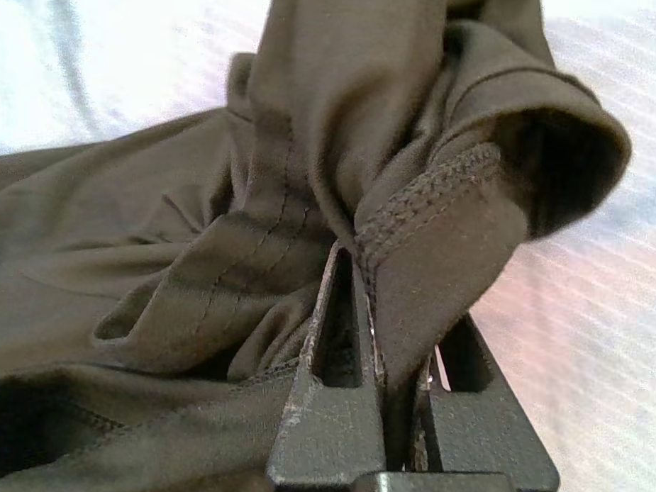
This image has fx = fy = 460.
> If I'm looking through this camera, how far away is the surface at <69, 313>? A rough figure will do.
225 millimeters
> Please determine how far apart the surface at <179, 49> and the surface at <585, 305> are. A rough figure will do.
236 millimeters
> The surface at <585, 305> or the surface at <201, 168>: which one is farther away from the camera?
the surface at <201, 168>
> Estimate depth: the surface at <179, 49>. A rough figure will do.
248 millimeters
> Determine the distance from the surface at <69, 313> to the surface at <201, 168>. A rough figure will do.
97 millimeters
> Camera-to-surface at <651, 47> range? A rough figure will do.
184 millimeters
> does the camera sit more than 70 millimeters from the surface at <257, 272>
yep
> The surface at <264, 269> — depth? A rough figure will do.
186 millimeters
